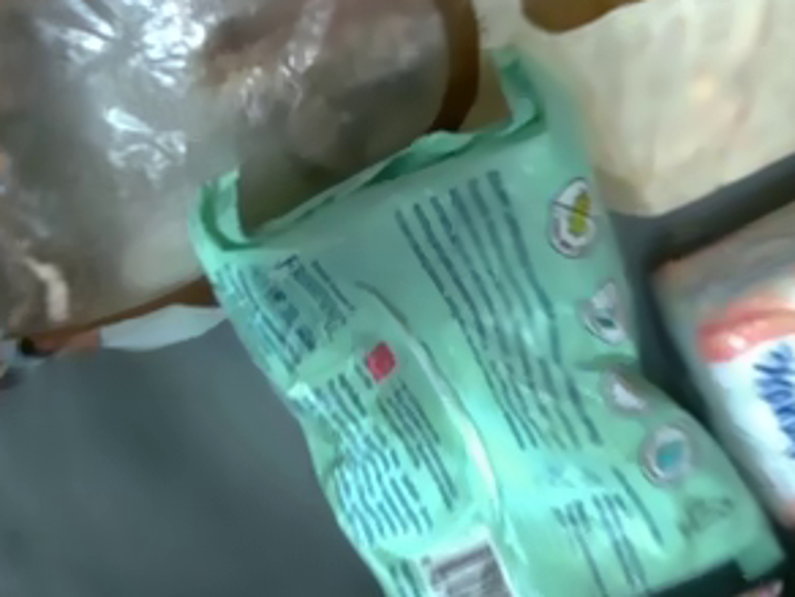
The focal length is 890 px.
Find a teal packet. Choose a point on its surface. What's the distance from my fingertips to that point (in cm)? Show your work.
Where the fingertips would meet: at (361, 596), depth ≈ 9.5 cm
Teal packet: at (540, 497), depth ≈ 17.0 cm
Forward = object depth - fingertip depth = 17.0 - 9.5 = 7.5 cm
Right of the fingertips ≈ 3.4 cm
Down from the fingertips ≈ 0.7 cm
Straight-line distance = √(forward² + right² + down²) = √(7.5² + 3.4² + 0.7²) = 8.3 cm
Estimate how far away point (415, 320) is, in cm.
15.5
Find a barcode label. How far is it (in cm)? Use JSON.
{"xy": [466, 579], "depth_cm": 17.7}
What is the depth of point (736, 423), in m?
0.170
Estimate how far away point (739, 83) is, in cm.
16.5
